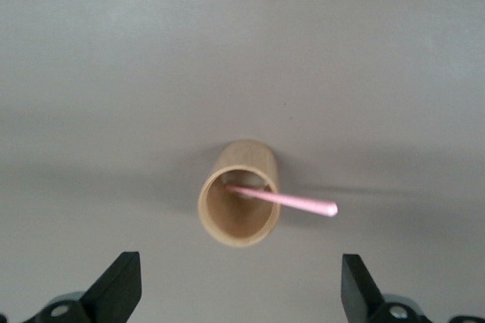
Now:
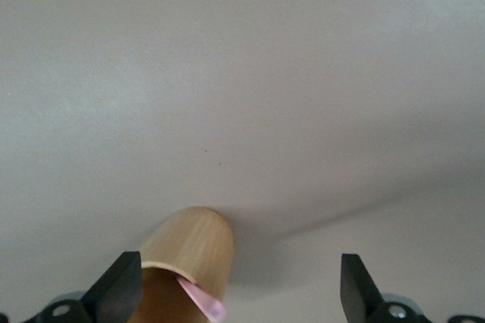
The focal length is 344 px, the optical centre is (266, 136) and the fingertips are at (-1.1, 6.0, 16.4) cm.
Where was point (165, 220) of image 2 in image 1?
[232, 143]
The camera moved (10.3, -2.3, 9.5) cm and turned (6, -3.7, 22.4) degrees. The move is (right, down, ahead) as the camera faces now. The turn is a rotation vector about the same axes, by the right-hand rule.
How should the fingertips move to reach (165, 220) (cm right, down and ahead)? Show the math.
In image 1: (232, 143)
Lens distortion: small
Without the rotation = (232, 143) rotated by (-6, 3.7, -22.4) degrees = (266, 186)
Disparity in x = 266 - 165 = 101 px
Pixels from centre = 266 - 266 = 0 px
Depth = (focal length * move right - pixels from centre * move ahead) / disparity = (344 * 10.3 - 0 * 9.5) / 101 = (3543.2 - 0) / 101 = 3543.2 / 101 = 35.1 cm
Right of the camera = (x - centre x) * depth / focal length = (165 - 266) * 35.1 / 344 = -10.3 cm
Down from the camera = (y - centre y) * depth / focal length = (220 - 136) * 35.1 / 344 = 8.6 cm
From the fingertips = (right, down, depth) - fingertips = (-10.3, 8.6, 35.1) - (-1.1, 6.0, 16.4) = (-9.2, 2.6, 18.7) cm
Would closing now pinch that exact spot? no
